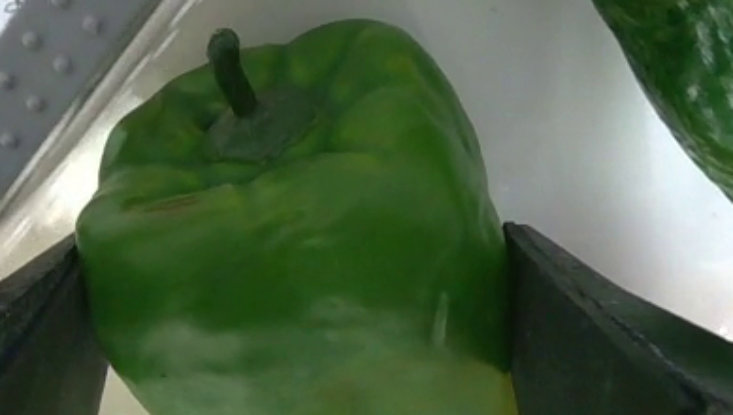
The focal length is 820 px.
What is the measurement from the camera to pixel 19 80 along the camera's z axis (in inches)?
3.64

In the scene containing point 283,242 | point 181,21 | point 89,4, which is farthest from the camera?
point 181,21

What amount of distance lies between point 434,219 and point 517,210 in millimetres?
72

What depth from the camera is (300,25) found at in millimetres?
170

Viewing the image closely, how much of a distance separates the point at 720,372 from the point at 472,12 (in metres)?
0.100

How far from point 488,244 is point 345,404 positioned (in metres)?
0.033

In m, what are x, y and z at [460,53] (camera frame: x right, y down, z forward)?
(0.019, -0.032, 0.170)

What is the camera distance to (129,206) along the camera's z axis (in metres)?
0.121

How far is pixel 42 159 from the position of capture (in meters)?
0.102

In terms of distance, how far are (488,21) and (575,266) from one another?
0.215 ft

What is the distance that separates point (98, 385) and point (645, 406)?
3.40 inches

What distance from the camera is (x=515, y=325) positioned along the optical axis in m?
0.140

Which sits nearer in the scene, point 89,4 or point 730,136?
point 89,4

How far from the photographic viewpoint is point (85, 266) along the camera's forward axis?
0.122 m

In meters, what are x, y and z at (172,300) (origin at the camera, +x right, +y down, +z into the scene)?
(-0.028, 0.013, 0.116)

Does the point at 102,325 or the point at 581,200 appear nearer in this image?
the point at 102,325

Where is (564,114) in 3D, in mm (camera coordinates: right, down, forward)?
(42, -20, 175)

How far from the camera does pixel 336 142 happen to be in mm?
124

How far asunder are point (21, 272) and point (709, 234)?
14.6 cm

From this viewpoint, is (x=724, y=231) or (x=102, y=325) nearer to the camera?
(x=102, y=325)

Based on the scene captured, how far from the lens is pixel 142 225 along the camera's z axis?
11.7cm

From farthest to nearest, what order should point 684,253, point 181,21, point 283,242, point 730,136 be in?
point 684,253
point 181,21
point 730,136
point 283,242

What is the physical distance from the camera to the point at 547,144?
179mm
